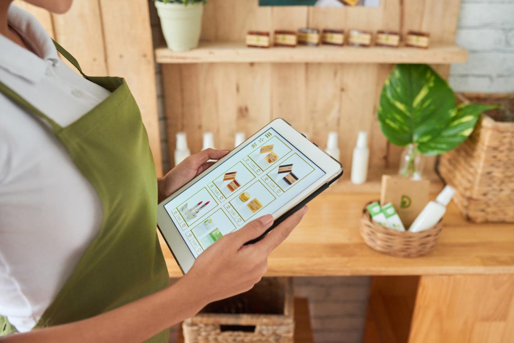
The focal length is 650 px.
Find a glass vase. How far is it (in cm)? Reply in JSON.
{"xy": [411, 162], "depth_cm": 176.3}
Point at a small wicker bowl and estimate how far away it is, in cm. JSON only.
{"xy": [398, 238], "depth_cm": 154.6}
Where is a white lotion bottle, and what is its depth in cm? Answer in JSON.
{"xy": [360, 159], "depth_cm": 182.2}
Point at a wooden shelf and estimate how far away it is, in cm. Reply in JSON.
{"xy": [312, 55], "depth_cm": 165.2}
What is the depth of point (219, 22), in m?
1.744
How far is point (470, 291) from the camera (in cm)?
155.9
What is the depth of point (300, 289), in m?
2.161
